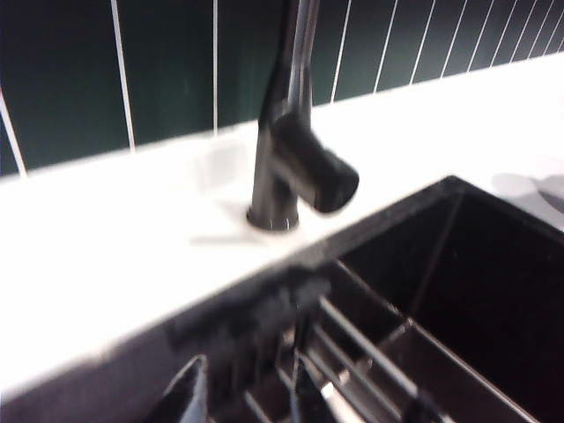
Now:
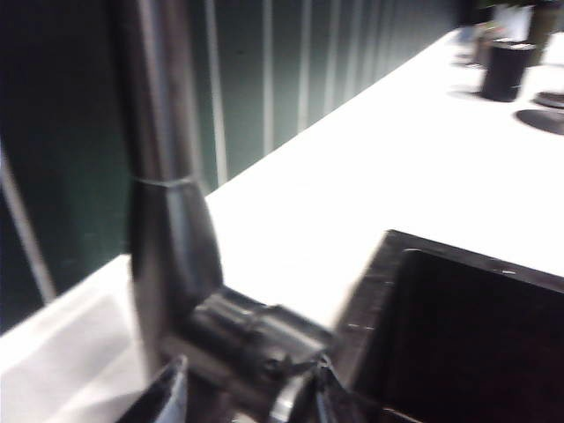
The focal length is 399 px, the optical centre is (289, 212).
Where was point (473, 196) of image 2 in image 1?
[520, 168]
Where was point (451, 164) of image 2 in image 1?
[517, 142]
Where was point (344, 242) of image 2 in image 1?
[391, 169]
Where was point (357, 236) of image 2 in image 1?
[403, 168]
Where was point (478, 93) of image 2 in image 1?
out of view
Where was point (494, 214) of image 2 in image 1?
[529, 183]
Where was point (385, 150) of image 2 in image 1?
[463, 119]
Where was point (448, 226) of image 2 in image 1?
[482, 181]
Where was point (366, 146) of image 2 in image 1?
[447, 113]
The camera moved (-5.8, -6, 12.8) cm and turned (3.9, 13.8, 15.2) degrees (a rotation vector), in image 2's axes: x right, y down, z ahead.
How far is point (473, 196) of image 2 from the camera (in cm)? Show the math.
In image 1: (520, 168)
Lens distortion: small
Corrected for the turn = (520, 168) rotated by (-3.9, -13.8, -15.2) degrees = (391, 157)
Disparity in x = 391 - 473 = -82 px
Pixels from centre = 391 - 289 = 102 px
Depth = (focal length · move right - pixels from centre · move ahead) / disparity = (399 · (-5.8) - 102 · 12.8) / (-82) = (-2314.2 - 1305.6) / (-82) = -3619.8 / (-82) = 44.1 cm
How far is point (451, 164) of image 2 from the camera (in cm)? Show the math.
In image 1: (517, 142)
Lens distortion: small
Corrected for the turn = (517, 142) rotated by (-3.9, -13.8, -15.2) degrees = (383, 135)
Disparity in x = 383 - 451 = -68 px
Pixels from centre = 383 - 289 = 94 px
Depth = (focal length · move right - pixels from centre · move ahead) / disparity = (399 · (-5.8) - 94 · 12.8) / (-68) = (-2314.2 - 1203.2) / (-68) = -3517.4 / (-68) = 51.7 cm
